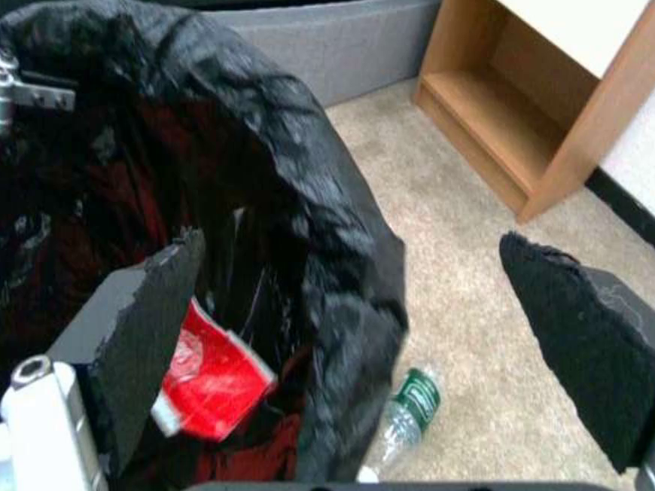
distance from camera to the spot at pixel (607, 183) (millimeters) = 978
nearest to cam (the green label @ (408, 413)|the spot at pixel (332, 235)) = spot at pixel (332, 235)
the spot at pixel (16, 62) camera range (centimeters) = 19
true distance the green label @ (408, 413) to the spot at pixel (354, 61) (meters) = 0.67
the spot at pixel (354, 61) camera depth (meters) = 0.92
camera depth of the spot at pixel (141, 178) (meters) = 0.26
